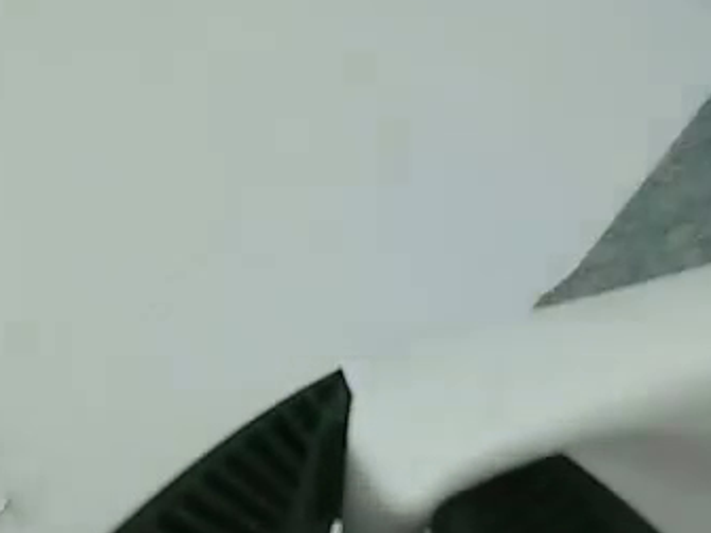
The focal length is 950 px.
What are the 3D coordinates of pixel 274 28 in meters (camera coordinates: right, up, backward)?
(-0.035, 0.102, -0.409)

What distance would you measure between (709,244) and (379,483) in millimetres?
323

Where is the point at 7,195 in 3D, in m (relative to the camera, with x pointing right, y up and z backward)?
(-0.153, 0.032, -0.437)

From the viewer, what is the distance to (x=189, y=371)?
484 mm

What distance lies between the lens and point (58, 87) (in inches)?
16.43

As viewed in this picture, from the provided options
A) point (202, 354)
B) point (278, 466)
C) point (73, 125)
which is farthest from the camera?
point (202, 354)

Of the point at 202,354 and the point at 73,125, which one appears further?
the point at 202,354

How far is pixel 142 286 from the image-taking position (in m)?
0.461

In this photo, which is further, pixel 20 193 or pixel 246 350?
pixel 246 350

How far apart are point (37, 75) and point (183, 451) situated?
0.666 ft

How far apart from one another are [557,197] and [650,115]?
0.193 feet

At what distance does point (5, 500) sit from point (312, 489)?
0.448 metres

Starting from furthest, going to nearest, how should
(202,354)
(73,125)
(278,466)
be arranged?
(202,354) → (73,125) → (278,466)

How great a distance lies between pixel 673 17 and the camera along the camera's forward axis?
1.351 ft

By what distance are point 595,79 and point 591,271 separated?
0.098 m

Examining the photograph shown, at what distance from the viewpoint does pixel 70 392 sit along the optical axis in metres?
0.485

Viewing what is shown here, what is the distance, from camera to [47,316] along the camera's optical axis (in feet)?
1.525

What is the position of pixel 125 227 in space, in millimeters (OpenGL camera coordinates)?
(-104, 18, -447)

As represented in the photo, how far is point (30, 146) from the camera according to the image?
428 mm

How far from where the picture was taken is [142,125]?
42.6 centimetres

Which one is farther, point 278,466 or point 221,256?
point 221,256

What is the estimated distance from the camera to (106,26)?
406 millimetres
